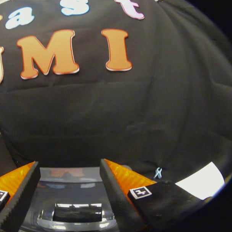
The additional distance from the camera to pixel (48, 134), beyond pixel (17, 92), is 0.175 m.
Seen from the camera, pixel (152, 144) lies at a depth of 0.973 m.
Pixel (148, 39) is farther from the camera than pixel (20, 55) by 0.154 m.
Seen from the camera, pixel (32, 39) lies at a depth of 0.502 m.
